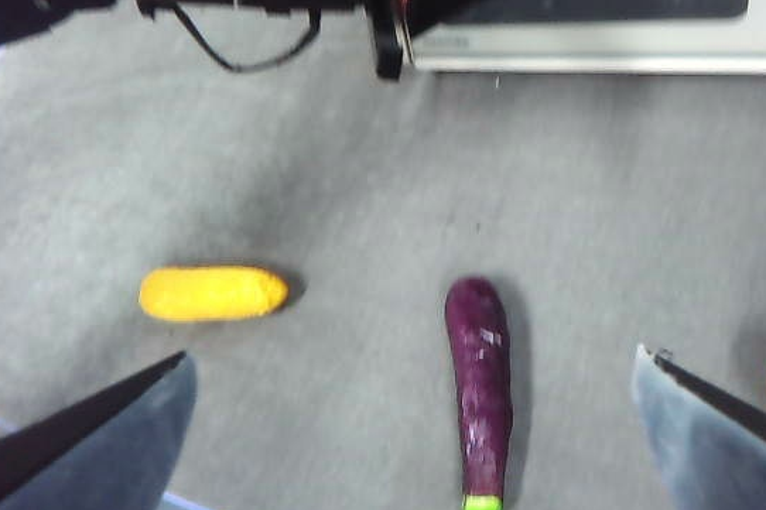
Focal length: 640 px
Q1. What left/right and up/down correction puts the eggplant dead ahead of the jaws?
Options: left by 36 mm, up by 148 mm | left by 36 mm, down by 148 mm | right by 36 mm, up by 148 mm | right by 36 mm, down by 148 mm
A1. right by 36 mm, down by 148 mm

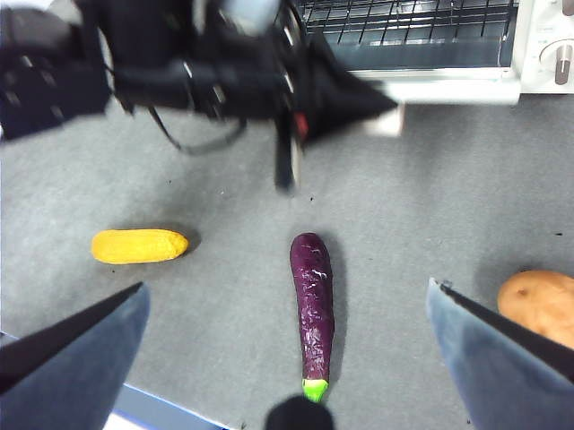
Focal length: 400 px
Q2. What left/right and up/down correction puts the brown potato seen at (539,305) dead ahead of the jaws?
Options: left by 184 mm, up by 102 mm | right by 184 mm, up by 102 mm | right by 184 mm, down by 102 mm | left by 184 mm, down by 102 mm
A2. right by 184 mm, down by 102 mm

